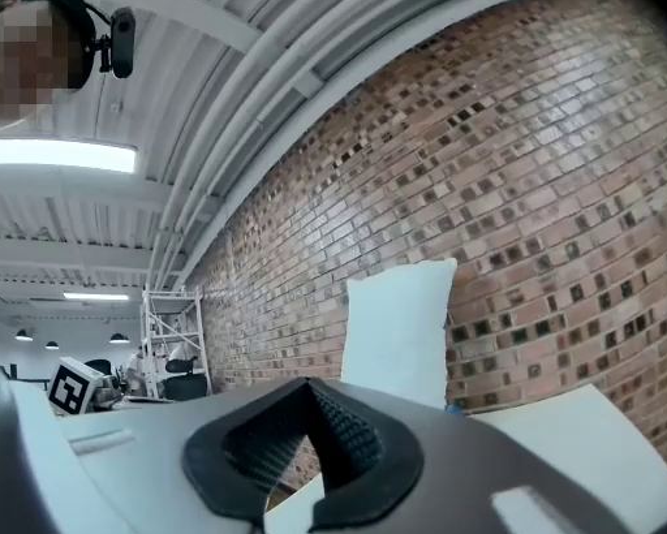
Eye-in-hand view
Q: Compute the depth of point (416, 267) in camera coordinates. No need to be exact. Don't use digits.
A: Fifty-six centimetres
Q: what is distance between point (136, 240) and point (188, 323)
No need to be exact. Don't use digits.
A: One hundred fifty-five centimetres
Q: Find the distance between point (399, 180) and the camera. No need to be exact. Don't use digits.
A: Seventy-seven centimetres
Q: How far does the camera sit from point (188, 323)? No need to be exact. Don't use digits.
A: Two hundred thirty-five centimetres
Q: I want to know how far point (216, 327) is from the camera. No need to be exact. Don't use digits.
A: One hundred sixty-four centimetres
